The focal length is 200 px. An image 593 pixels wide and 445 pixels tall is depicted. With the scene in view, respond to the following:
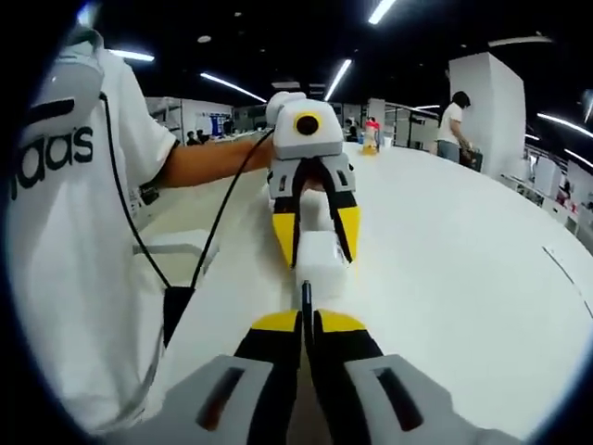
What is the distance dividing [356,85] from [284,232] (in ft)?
21.84

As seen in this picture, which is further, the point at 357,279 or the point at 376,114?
the point at 376,114

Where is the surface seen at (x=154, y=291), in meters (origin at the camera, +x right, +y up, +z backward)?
(-0.273, -0.117, -0.255)

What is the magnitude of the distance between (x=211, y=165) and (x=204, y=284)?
228 millimetres

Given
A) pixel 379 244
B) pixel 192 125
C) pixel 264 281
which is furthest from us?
pixel 192 125

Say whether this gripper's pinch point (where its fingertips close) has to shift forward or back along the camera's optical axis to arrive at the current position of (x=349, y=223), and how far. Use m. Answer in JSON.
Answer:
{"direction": "forward", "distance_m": 0.042}

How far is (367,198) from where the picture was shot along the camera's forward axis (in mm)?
347

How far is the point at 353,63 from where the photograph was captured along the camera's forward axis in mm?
3413

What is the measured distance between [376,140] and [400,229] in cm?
77.2

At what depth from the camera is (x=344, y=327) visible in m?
0.09

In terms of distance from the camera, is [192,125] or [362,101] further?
[362,101]

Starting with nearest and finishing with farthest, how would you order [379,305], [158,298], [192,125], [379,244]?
[379,305] → [379,244] → [158,298] → [192,125]

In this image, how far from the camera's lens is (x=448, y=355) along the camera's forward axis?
0.09 metres

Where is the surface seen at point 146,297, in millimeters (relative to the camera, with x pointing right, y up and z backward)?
(-276, -122, -235)

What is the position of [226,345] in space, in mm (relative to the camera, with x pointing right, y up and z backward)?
(-55, -82, -108)

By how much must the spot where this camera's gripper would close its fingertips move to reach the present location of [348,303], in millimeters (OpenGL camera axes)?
(22, -6, -16)

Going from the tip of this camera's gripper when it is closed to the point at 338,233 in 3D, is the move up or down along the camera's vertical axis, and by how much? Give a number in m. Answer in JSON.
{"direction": "up", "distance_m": 0.049}

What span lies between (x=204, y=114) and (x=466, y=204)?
6862 mm

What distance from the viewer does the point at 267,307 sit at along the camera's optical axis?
5.55 inches

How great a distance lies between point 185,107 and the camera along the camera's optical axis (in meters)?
4.04

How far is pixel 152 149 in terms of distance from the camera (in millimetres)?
238

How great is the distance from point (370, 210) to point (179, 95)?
19.768 ft

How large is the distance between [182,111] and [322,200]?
19.624 feet

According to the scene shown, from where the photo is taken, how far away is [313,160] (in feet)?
0.65

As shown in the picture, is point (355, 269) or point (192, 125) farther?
point (192, 125)

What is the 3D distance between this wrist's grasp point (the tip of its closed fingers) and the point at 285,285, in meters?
0.05

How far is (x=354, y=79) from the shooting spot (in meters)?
4.39
